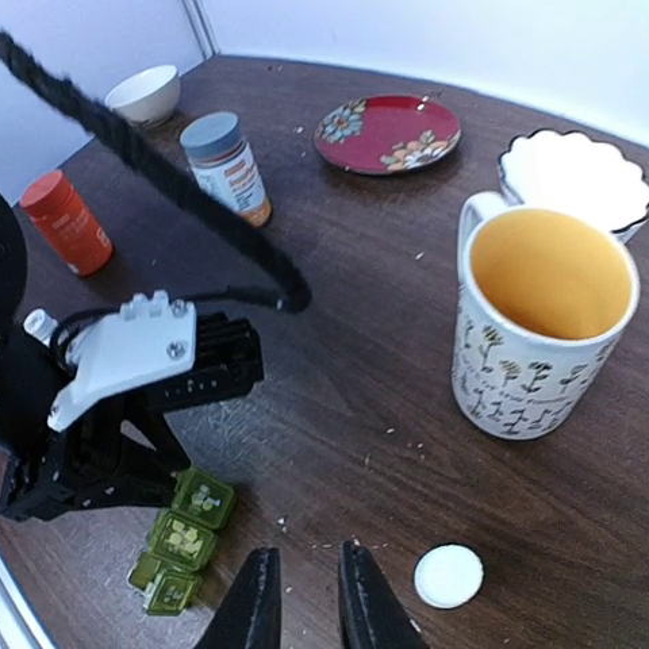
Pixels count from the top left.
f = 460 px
(1) If you faced the camera, which of your ears, left or right, would be nearer to the patterned mug? Format: JSON
Solution: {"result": "left"}
(2) To blur out the patterned mug for privacy, which half of the image should I blur, left or right? Format: JSON
Solution: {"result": "right"}
(3) For a loop over y counting down from height-1 in top-left-origin pixel coordinates, which is reached first, the patterned mug or the white bottle cap at pixel (449,573)? Format: JSON
Solution: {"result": "the white bottle cap"}
(4) A caption banner slides in from one edge of the photo. From which edge, top or bottom, must it come to cover the patterned mug before the white bottle cap at pixel (449,573)? Format: JSON
Solution: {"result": "top"}
